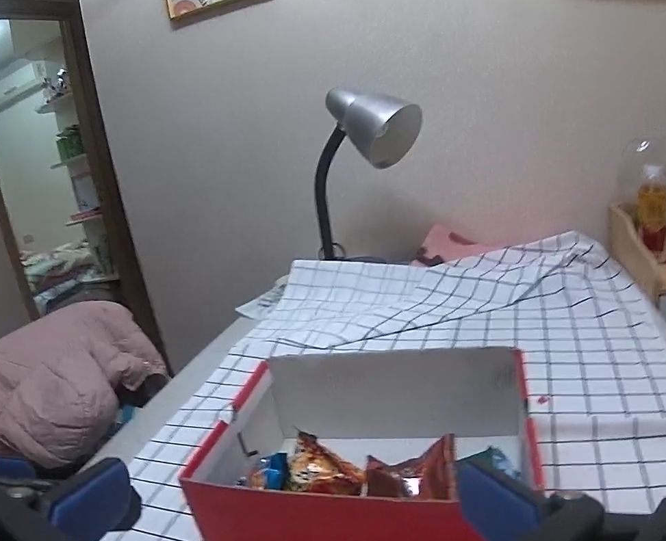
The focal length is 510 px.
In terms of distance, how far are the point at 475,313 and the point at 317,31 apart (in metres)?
0.731

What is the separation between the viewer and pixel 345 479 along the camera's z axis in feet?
1.300

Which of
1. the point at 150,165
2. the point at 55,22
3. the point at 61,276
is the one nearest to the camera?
the point at 150,165

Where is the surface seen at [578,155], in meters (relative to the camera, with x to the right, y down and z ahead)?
(0.542, -0.268, 1.020)

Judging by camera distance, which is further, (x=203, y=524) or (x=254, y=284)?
(x=254, y=284)

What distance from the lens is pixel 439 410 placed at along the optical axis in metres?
0.521

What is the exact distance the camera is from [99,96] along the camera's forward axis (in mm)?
1292

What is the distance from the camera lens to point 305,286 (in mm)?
1029

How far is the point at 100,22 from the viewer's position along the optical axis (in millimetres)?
1210

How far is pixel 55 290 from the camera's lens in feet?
10.939

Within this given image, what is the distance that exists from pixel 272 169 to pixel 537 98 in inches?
25.38

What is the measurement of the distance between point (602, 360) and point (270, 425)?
17.74 inches

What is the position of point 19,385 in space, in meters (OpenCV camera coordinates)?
(-0.732, 0.248, 1.007)

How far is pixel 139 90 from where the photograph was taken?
125.2 centimetres

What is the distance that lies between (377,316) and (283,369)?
0.327 m

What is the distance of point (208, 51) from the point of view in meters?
1.173

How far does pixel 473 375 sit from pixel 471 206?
0.704 meters

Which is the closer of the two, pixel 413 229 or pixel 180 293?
pixel 413 229

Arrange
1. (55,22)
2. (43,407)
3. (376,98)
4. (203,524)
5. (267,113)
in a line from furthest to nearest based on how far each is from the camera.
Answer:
(55,22), (267,113), (43,407), (376,98), (203,524)

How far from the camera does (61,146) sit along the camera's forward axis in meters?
2.956

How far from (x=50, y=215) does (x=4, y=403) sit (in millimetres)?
3190

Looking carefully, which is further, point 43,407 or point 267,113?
point 267,113

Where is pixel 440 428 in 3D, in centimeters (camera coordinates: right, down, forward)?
(11.9, 16.9, 52.6)
